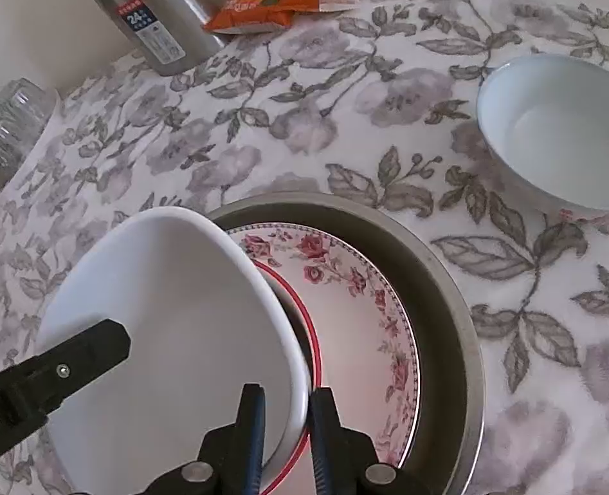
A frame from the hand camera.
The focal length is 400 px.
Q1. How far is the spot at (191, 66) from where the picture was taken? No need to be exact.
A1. about 43 cm

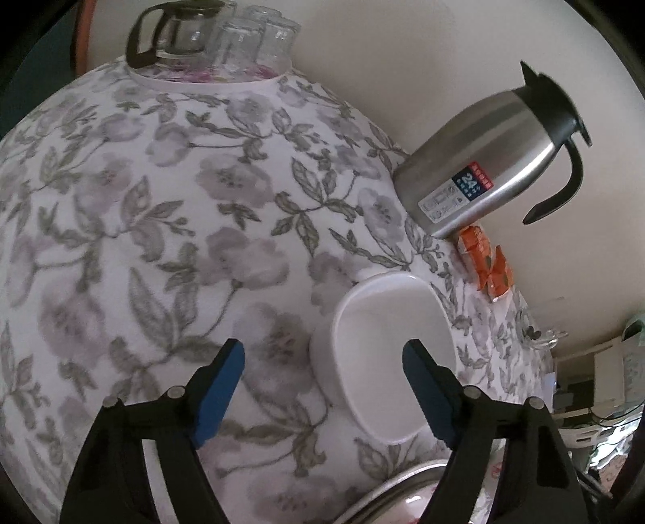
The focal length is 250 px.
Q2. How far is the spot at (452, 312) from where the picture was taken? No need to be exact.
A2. about 28 cm

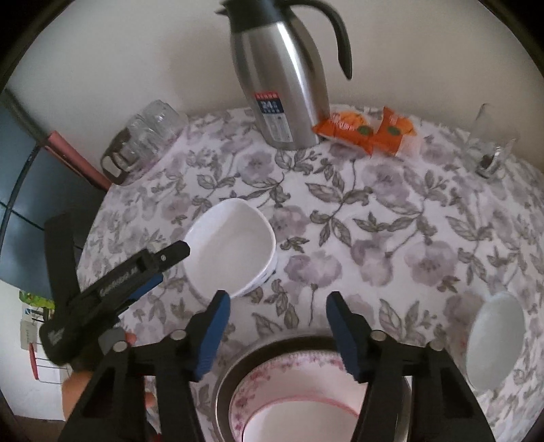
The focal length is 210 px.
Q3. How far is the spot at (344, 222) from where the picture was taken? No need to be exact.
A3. about 26 cm

